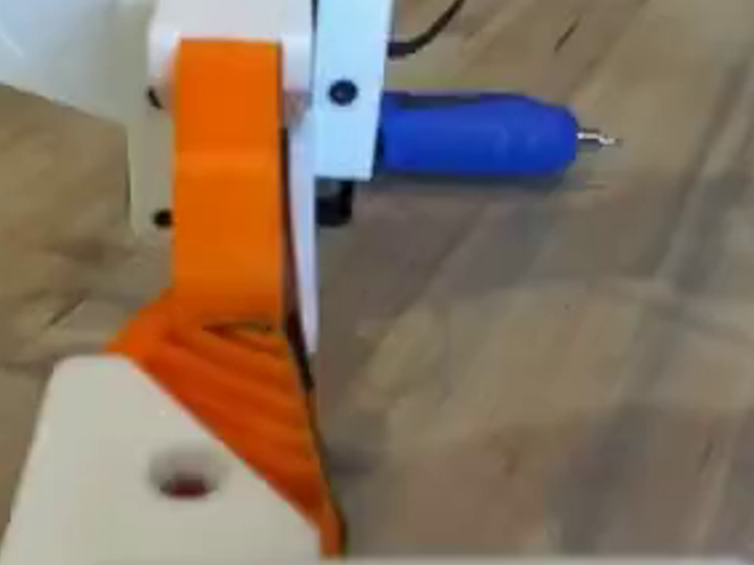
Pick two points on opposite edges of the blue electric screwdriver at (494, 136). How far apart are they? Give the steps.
Physical span: about 4.3 cm
Edges: (494, 94), (494, 177)
Span in pixels = 177 - 94 = 83 px
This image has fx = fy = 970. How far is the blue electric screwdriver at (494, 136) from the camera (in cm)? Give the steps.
Distance = focal length * physical span / span in pixels = 970 * 4.3 / 83 = 50.3 cm
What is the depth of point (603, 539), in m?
0.341
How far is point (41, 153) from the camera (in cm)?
55.9
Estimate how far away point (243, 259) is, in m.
0.156
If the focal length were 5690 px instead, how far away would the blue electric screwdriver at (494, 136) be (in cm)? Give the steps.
Distance = focal length * physical span / span in pixels = 5690 * 4.3 / 83 = 294.8 cm
